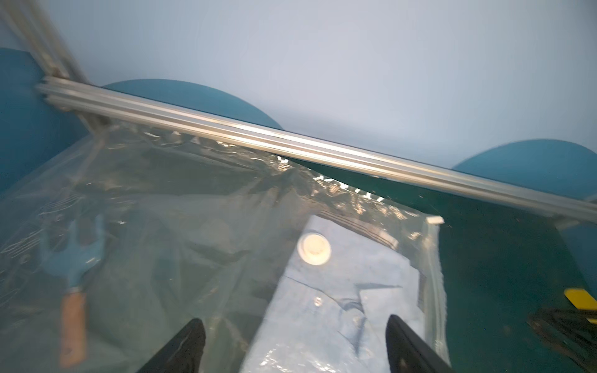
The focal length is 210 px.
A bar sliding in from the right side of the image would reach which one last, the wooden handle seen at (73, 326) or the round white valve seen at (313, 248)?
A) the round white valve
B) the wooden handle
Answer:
B
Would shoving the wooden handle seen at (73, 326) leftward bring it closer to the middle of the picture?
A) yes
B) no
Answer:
B
